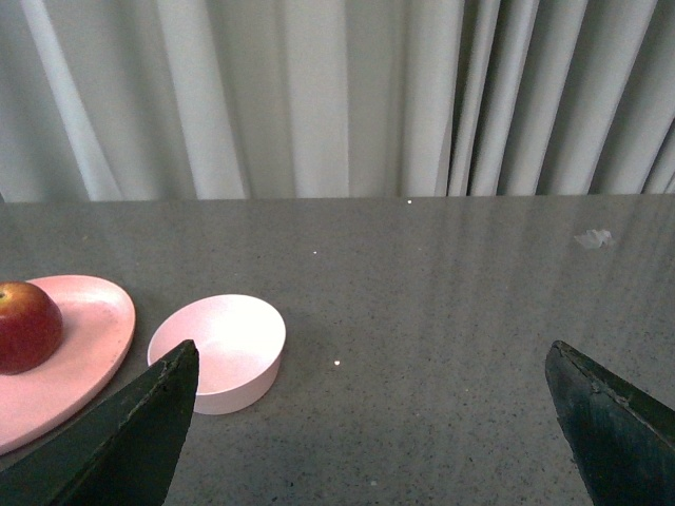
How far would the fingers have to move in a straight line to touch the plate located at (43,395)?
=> 395mm
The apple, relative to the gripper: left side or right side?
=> Left
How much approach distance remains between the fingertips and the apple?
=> 230mm
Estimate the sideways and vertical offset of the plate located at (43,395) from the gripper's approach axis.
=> Left 271mm / down 222mm
